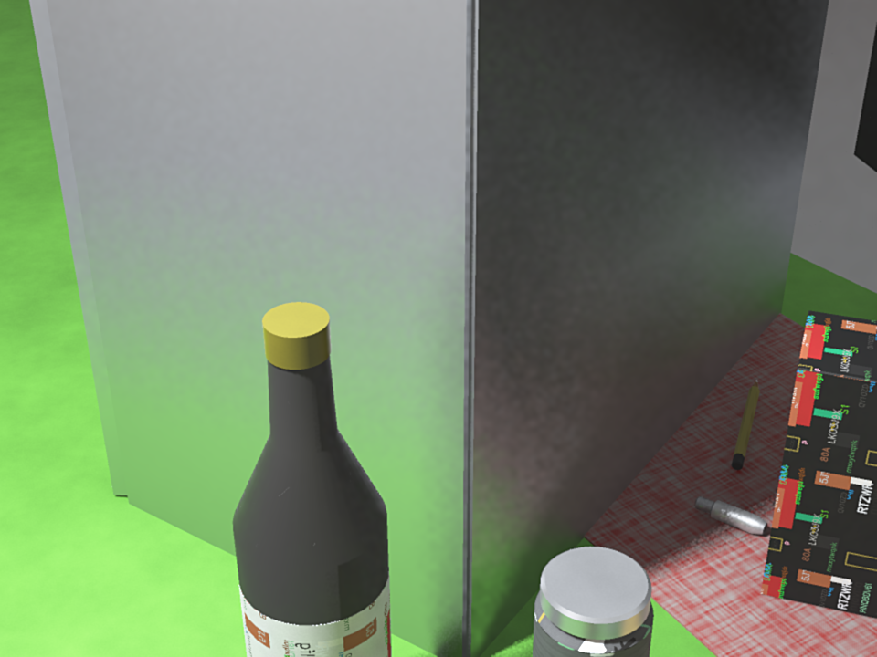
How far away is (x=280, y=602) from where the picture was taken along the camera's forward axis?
652 millimetres

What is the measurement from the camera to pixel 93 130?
2.628ft

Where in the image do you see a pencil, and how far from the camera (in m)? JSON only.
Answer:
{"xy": [745, 427], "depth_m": 1.027}

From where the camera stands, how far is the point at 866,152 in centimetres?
113.8

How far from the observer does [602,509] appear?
0.95 metres

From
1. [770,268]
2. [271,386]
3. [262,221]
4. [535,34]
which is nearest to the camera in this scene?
[271,386]

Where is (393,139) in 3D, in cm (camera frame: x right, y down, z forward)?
(-2.2, -9.4, 67.1)

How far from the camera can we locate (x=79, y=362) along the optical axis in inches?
44.20

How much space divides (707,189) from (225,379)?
354 mm

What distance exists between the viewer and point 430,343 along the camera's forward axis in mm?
721

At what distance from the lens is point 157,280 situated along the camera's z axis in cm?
83.1

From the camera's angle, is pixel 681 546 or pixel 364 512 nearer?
pixel 364 512

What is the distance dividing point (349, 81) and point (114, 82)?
0.17 m

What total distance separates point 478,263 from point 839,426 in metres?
0.26

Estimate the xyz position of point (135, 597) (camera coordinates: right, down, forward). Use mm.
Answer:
(-198, 176, 888)

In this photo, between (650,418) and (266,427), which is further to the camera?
(650,418)

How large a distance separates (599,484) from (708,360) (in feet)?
0.58

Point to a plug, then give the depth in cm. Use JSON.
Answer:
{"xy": [732, 516], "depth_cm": 93.6}

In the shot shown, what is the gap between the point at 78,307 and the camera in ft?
3.92
